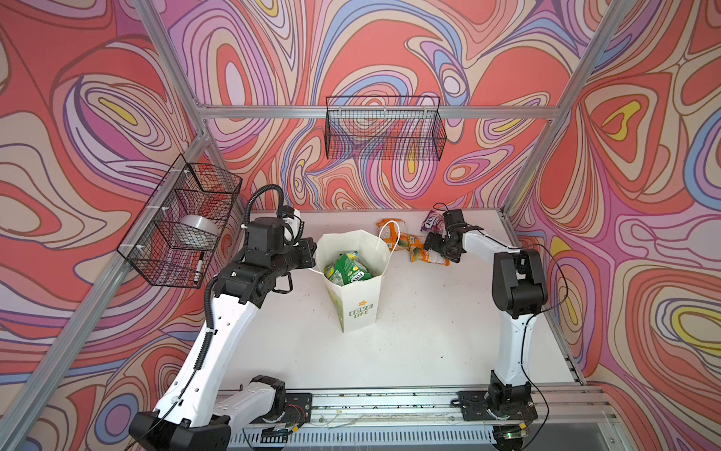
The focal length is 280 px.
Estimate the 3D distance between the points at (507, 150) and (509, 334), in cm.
75.4
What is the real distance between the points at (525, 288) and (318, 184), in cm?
86.4
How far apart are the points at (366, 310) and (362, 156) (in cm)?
60.3
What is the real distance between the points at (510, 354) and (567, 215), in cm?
55.3
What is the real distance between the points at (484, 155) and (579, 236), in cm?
43.1
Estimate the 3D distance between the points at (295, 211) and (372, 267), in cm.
36.2
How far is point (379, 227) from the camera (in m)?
1.128
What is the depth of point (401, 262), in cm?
104.9
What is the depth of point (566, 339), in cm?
92.0
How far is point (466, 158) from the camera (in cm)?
108.6
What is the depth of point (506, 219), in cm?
128.1
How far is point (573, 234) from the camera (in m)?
0.880
